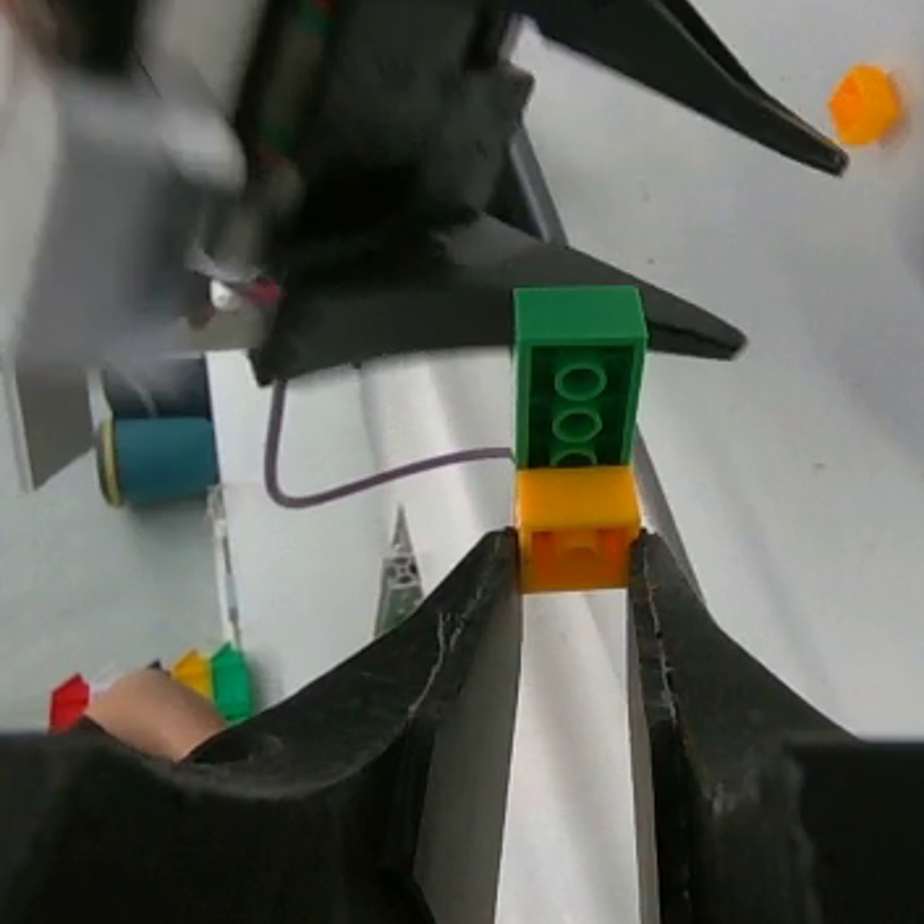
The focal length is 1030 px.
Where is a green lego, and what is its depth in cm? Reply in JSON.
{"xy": [234, 668], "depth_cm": 231.0}
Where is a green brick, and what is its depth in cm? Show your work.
Location: (582, 338)
Opposite edges: (516, 376), (639, 376)
Size in the image = 639 - 516 = 123 px
Physical size ≈ 1.5 cm
Depth = focal length * physical size / size in the image = 1030 * 1.5 / 123 = 12.6 cm
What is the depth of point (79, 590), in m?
2.599
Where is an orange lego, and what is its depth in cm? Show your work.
Location: (577, 511)
Opposite edges: (519, 532), (640, 525)
Size in the image = sqrt((640 - 519)^2 + (532 - 525)^2) = 121 px
Physical size ≈ 1.6 cm
Depth = focal length * physical size / size in the image = 1030 * 1.6 / 121 = 13.6 cm
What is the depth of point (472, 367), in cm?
76.0
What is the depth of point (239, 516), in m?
2.632
